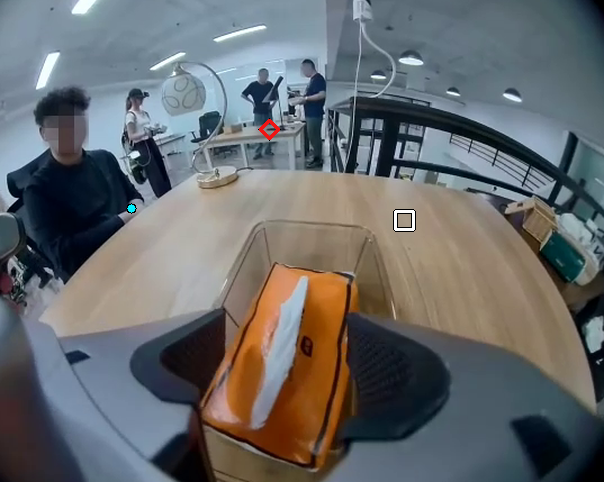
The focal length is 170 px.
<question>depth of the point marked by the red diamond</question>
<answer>roughly 1.555 meters</answer>
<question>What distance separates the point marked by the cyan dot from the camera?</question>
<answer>roughly 0.524 meters</answer>
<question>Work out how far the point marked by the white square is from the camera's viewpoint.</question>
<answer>roughly 0.361 meters</answer>
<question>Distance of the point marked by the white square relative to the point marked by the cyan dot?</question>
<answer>roughly 0.993 meters</answer>
